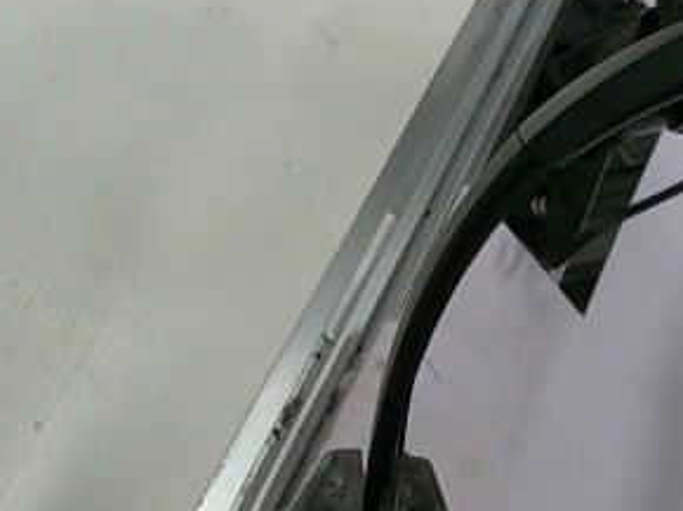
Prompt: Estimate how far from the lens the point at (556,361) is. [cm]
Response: Maybe 49.9cm.

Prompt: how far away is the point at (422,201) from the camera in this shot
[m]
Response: Around 0.452m.

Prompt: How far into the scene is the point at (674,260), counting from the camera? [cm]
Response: Depth: 59.0cm.

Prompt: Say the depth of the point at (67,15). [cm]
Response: 36.2cm or so.

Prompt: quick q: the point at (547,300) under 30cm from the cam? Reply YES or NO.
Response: NO

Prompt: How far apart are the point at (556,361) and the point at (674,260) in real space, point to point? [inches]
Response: 5.7in or so.

